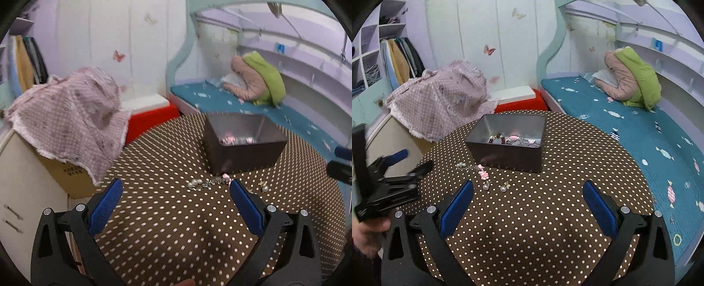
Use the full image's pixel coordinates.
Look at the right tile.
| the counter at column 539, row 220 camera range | 18.4cm |
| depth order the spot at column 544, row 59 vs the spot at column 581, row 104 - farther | the spot at column 544, row 59 |
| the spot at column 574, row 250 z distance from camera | 14.1cm |
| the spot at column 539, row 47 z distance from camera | 119.5cm |
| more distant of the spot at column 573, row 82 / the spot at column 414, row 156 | the spot at column 573, row 82 |
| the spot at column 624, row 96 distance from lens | 92.3cm |
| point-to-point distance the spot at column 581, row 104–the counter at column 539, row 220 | 100.1cm |
